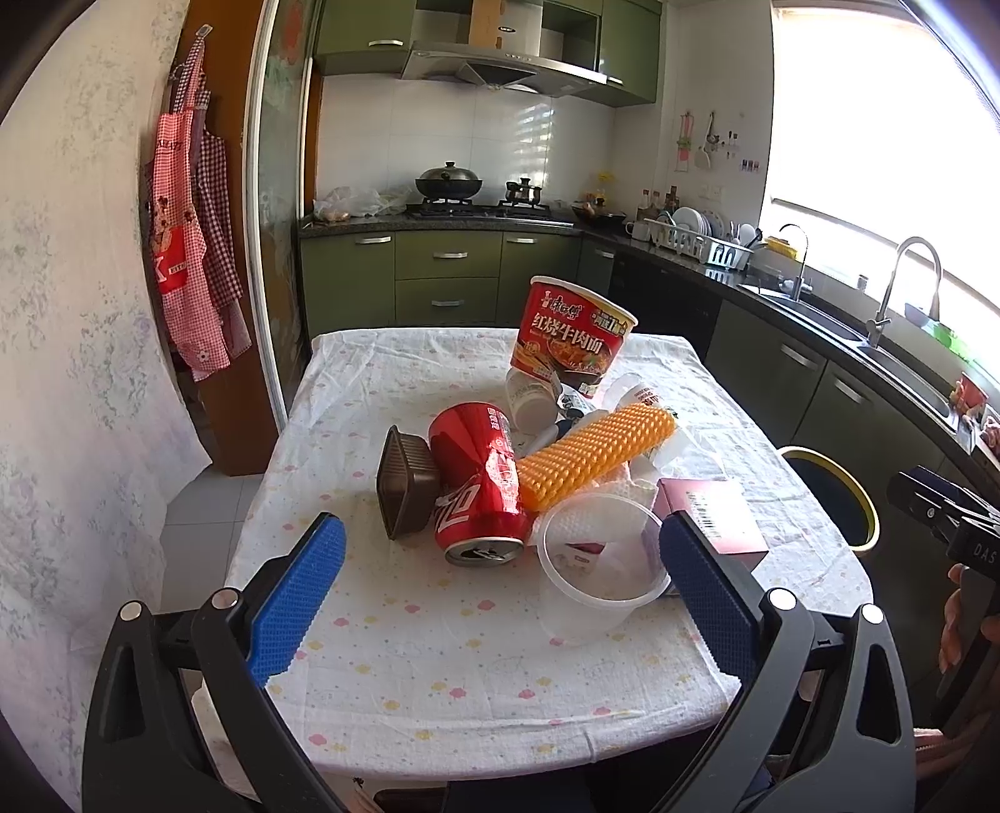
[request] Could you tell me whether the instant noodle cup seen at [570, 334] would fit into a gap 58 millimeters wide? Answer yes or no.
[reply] no
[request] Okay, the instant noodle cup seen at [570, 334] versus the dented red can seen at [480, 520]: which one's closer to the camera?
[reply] dented red can
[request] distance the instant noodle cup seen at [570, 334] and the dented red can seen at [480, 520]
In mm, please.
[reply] 230
